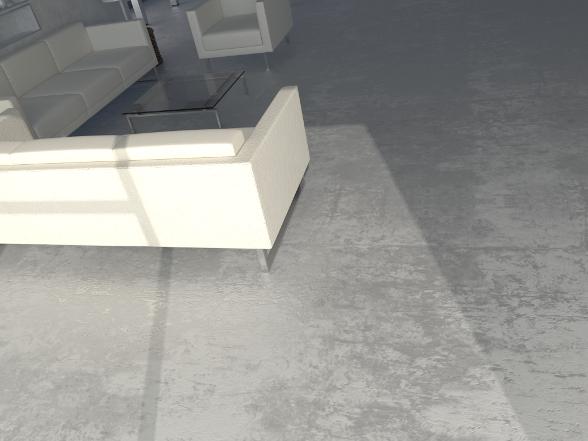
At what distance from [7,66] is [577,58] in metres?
4.34

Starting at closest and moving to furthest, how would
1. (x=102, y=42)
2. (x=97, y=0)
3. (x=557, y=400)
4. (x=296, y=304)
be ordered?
(x=557, y=400) → (x=296, y=304) → (x=102, y=42) → (x=97, y=0)

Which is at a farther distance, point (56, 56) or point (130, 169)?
point (56, 56)

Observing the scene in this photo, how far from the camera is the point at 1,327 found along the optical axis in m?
2.38

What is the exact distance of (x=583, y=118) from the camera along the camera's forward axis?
301 centimetres

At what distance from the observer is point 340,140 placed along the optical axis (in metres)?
3.32

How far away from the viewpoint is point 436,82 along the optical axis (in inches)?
151

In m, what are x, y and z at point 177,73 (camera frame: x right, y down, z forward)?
(-1.18, -1.49, 5.16)

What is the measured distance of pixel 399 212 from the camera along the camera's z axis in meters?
2.56

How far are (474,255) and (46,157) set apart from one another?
1.97 metres

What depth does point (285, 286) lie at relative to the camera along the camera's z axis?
7.43 ft

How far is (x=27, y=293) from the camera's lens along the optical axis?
101 inches

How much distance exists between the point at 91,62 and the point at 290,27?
1948 millimetres

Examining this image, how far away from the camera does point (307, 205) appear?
2.77m

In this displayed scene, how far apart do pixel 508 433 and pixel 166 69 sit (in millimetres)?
4826

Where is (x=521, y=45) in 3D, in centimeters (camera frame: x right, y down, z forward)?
(184, -142, 413)

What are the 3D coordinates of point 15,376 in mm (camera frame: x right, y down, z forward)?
(-1150, 645, 2105)

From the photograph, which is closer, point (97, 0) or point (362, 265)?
point (362, 265)

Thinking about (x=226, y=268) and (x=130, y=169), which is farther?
(x=226, y=268)

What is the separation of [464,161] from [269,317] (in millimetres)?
1482

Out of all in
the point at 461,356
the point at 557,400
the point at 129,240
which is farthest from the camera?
the point at 129,240

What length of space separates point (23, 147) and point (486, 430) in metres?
2.26

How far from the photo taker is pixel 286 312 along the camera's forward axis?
2.13m
